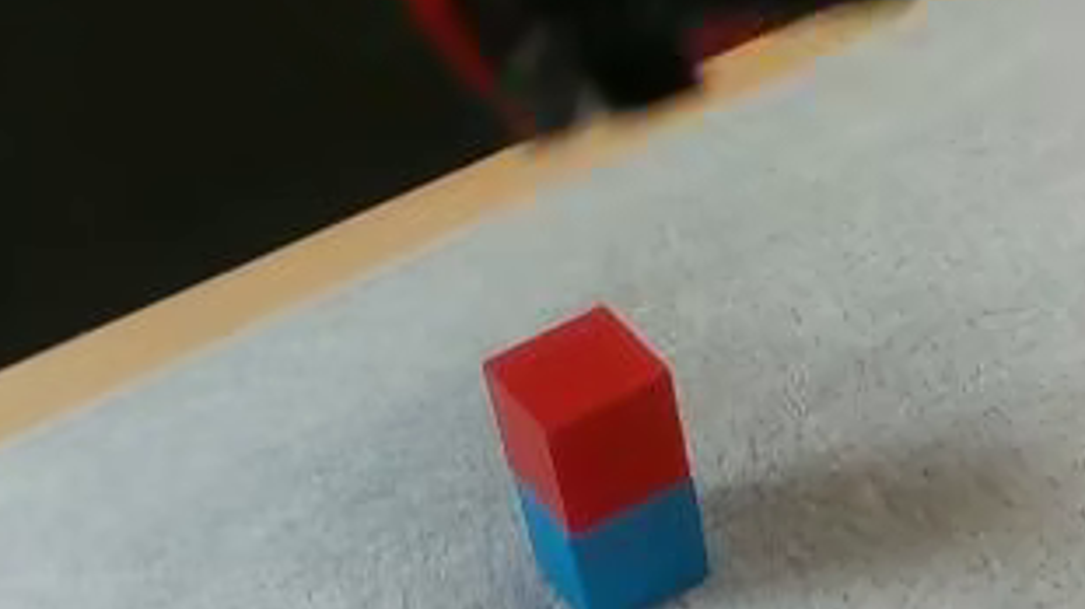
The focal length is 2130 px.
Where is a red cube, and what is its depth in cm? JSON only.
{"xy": [589, 411], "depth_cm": 56.8}
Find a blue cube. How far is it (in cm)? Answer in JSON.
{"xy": [624, 554], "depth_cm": 60.1}
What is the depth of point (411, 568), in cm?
64.5
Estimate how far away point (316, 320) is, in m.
0.755
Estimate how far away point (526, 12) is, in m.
0.402
